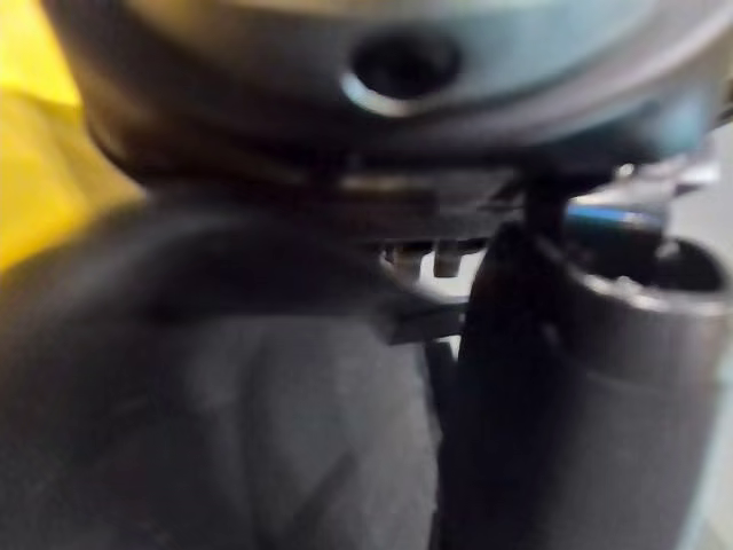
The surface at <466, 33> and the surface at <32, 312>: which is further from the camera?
The surface at <32, 312>

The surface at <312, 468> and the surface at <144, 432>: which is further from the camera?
The surface at <312, 468>

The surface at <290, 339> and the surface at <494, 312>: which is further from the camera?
The surface at <290, 339>

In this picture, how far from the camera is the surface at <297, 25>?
0.038 metres

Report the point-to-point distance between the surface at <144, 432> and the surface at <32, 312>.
0.034 metres

